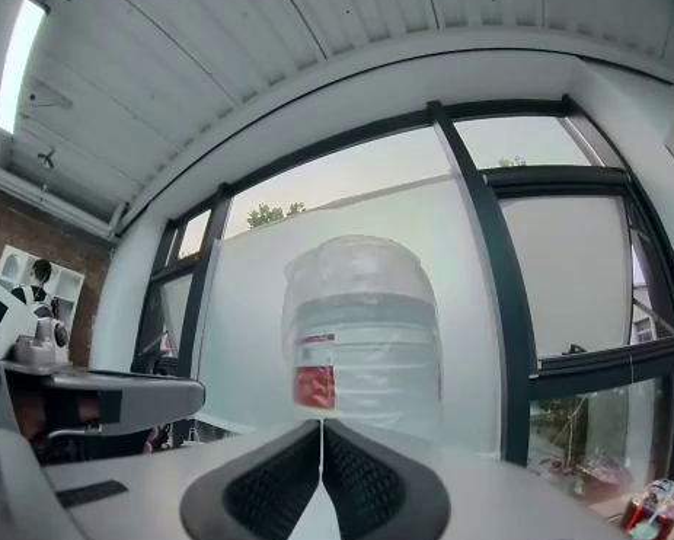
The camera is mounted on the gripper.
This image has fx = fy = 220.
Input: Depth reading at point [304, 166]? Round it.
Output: Point [304, 166] sits about 148 centimetres away.
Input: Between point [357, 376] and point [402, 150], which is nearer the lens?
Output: Point [357, 376] is nearer the lens.
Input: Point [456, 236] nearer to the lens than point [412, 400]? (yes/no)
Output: No
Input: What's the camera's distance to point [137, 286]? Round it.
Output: Approximately 165 centimetres.
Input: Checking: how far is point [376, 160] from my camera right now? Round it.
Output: It's 123 centimetres away.
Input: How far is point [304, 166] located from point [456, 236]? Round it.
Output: About 109 centimetres apart.
